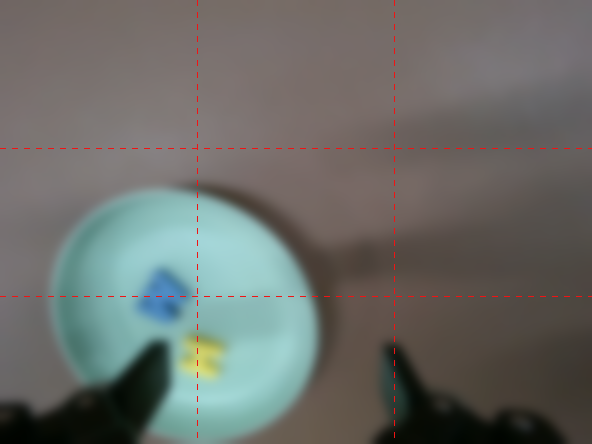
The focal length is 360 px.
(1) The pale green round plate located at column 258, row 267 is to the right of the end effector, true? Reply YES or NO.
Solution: NO.
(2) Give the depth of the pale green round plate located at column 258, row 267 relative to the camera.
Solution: 26.3 centimeters.
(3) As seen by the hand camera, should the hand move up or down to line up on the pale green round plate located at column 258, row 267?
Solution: Up.
